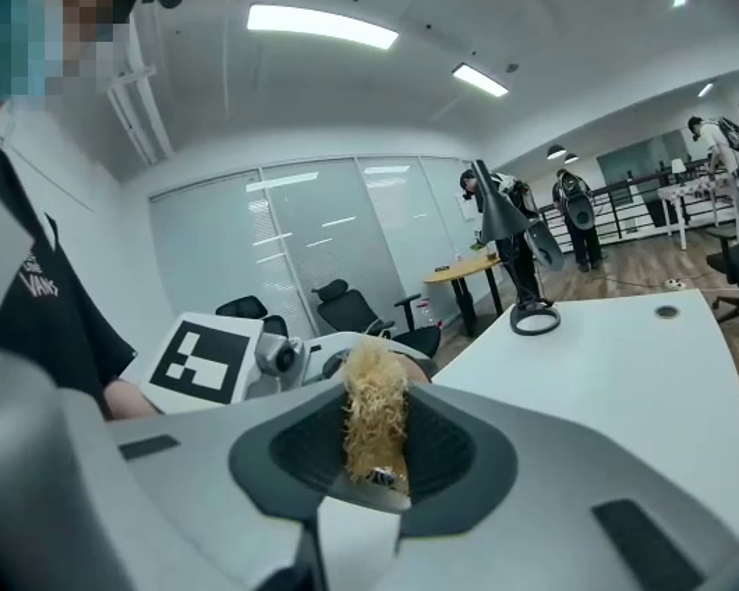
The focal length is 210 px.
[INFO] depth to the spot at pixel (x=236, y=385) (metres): 0.11
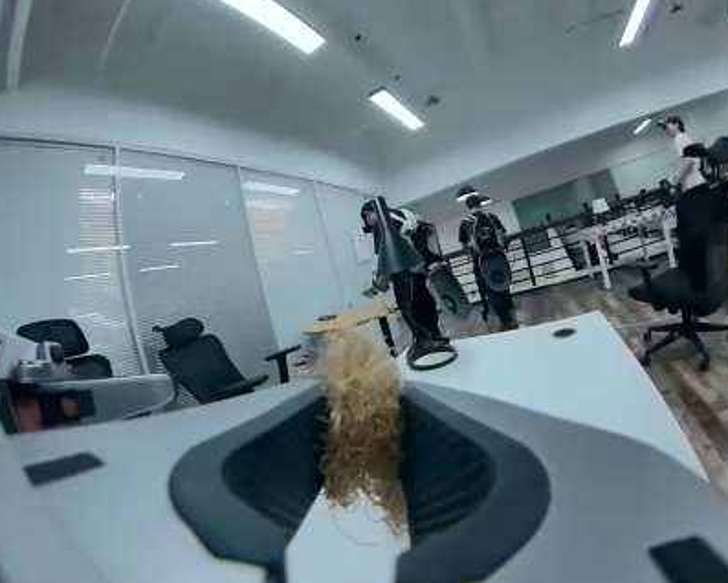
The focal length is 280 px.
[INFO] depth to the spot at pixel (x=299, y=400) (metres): 0.09
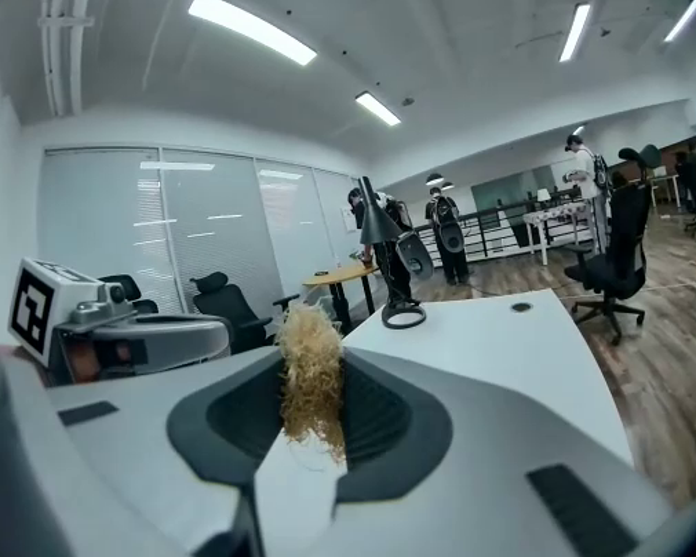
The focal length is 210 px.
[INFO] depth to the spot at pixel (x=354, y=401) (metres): 0.09
